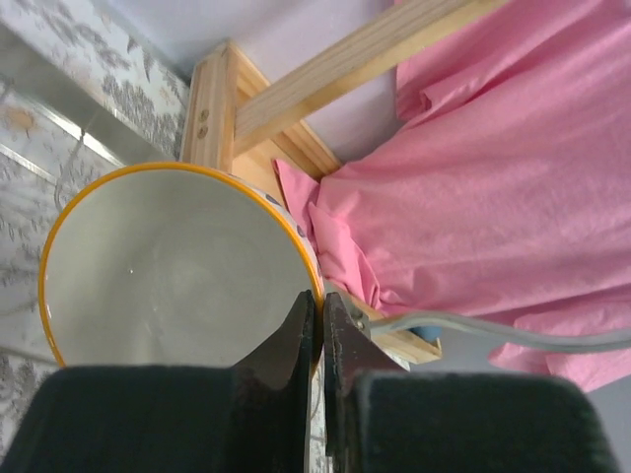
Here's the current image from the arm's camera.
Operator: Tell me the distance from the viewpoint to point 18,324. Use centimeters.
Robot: About 19.7 cm.
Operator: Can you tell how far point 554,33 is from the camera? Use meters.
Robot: About 0.375 m.
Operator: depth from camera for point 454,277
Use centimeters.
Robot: About 47.6 cm.
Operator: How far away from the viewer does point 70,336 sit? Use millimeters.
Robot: About 152 mm.
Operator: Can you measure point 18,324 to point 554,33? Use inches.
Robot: About 19.4 in.
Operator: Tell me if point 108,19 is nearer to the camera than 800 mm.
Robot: Yes.
